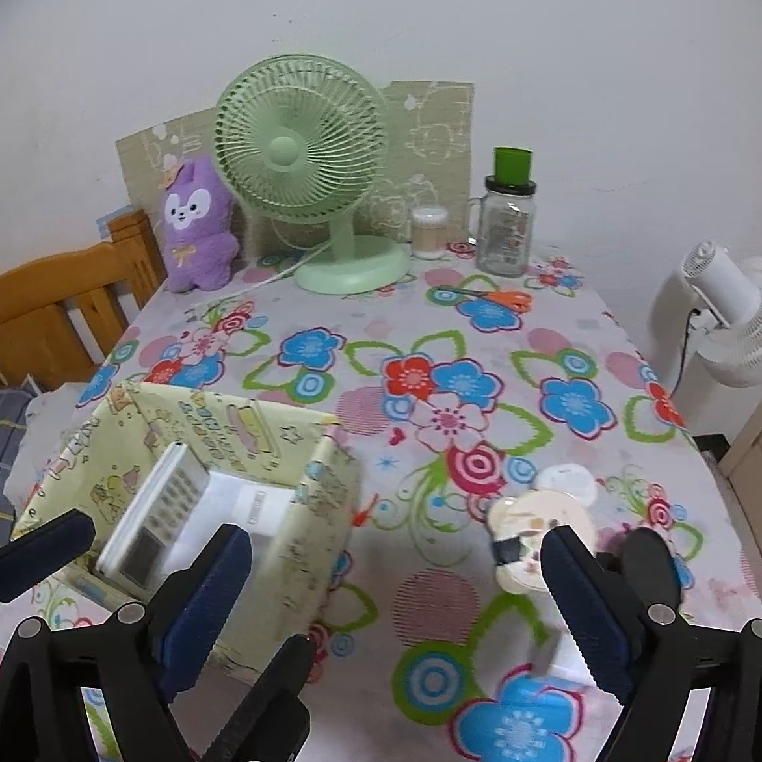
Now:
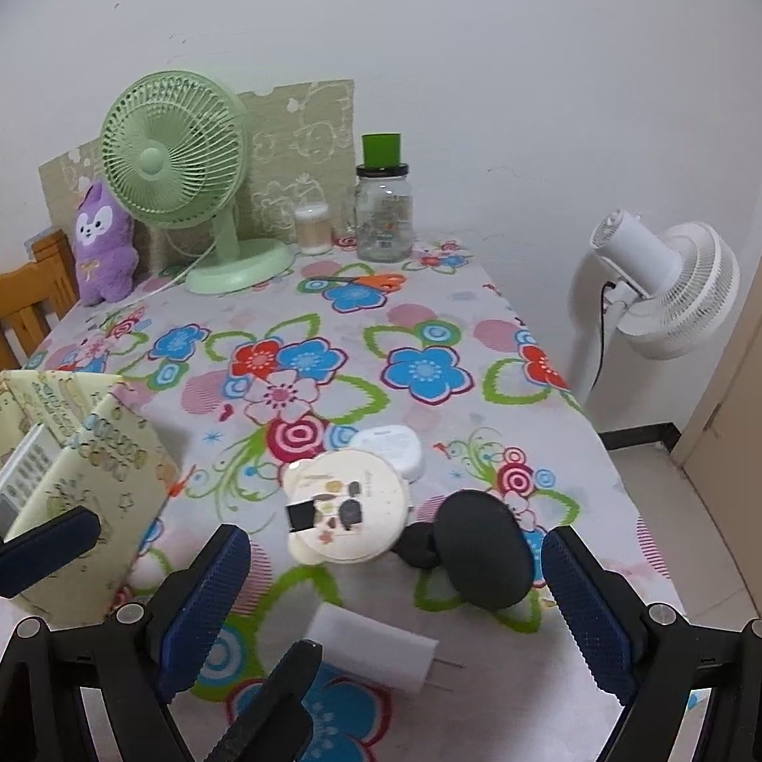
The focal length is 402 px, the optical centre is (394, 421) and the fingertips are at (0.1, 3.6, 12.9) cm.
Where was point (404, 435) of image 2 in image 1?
[582, 474]
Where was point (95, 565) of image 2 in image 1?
[305, 612]
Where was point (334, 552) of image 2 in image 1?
[538, 582]
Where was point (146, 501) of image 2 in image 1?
[340, 536]
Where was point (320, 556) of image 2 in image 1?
[525, 586]
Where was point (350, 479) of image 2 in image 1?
[549, 517]
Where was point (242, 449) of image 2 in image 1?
[424, 478]
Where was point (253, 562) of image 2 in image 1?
[459, 593]
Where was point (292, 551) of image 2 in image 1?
[499, 583]
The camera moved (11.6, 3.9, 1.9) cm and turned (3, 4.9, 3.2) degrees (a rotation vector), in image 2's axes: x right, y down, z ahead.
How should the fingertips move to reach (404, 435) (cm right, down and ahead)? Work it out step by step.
Same point in image 1: (582, 474)
Lens distortion: too large to triangulate
Depth ≈ 27.3 cm
Right of the camera = (x - centre x) × depth / focal length = (404 - 394) × 27.3 / 402 = 0.7 cm
Down from the camera = (y - centre y) × depth / focal length = (435 - 421) × 27.3 / 402 = 1.0 cm
Offset = (right, down, depth) - fingertips = (0.7, 1.0, 27.3) - (0.1, 3.6, 12.9) = (0.6, -2.6, 14.4) cm
Would the fingertips close on that exact spot? no
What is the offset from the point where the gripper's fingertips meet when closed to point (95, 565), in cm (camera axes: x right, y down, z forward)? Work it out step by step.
Same point in image 1: (305, 612)
Lens distortion: too large to triangulate
Depth ≈ 17.8 cm
Right of the camera ≈ -17.8 cm
Down from the camera ≈ 8.6 cm
Offset = (right, down, depth) - fingertips = (-17.8, 8.6, 17.8) - (0.1, 3.6, 12.9) = (-17.9, 5.0, 4.9) cm
Would the fingertips close on that exact spot? no
